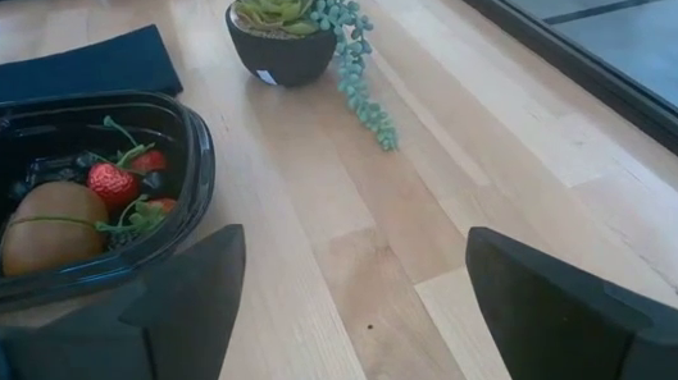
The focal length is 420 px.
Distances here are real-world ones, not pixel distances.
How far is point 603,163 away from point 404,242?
0.17 metres

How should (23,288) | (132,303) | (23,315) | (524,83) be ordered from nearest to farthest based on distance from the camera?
(132,303) < (23,288) < (23,315) < (524,83)

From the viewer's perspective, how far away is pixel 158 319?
0.222ft

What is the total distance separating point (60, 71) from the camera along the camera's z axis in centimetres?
35.5

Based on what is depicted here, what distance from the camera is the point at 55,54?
372 millimetres

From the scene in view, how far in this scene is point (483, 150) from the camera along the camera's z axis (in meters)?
0.33

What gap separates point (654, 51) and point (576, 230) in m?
1.91

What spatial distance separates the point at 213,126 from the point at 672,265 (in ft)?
1.08

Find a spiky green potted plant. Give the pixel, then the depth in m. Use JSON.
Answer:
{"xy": [290, 15], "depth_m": 0.316}

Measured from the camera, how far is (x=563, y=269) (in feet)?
0.27

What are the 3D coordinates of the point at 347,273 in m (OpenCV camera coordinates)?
(0.005, 0.050, 0.251)

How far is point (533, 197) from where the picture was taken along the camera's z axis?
0.29 metres

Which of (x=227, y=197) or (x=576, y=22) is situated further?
(x=576, y=22)

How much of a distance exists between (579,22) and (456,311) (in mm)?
2083

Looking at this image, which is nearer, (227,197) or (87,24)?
(227,197)

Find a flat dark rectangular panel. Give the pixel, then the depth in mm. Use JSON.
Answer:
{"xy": [48, 67], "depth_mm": 359}

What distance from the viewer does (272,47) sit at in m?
0.32

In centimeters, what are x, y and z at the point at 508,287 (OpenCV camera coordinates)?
(3.5, 2.0, 8.9)

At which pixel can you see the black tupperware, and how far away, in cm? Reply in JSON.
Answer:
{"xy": [195, 168], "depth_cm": 24.0}

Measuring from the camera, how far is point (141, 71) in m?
0.36

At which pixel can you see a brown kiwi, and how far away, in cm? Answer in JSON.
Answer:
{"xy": [49, 242], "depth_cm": 21.1}
